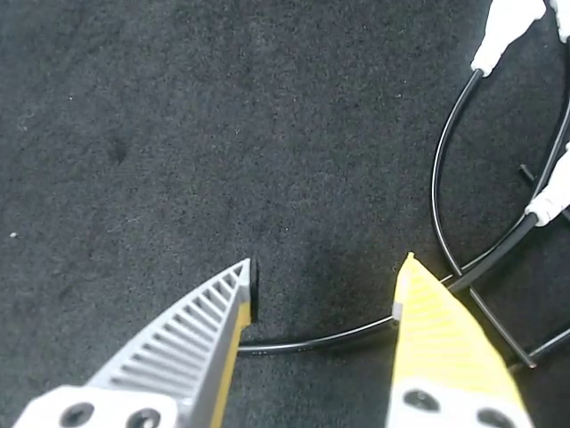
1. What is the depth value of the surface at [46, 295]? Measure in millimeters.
164mm
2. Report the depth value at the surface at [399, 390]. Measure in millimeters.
77mm
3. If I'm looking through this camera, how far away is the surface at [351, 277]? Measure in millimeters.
160mm
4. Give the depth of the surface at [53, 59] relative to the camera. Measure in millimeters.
183mm
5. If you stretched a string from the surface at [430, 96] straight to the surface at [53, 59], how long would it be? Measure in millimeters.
167mm
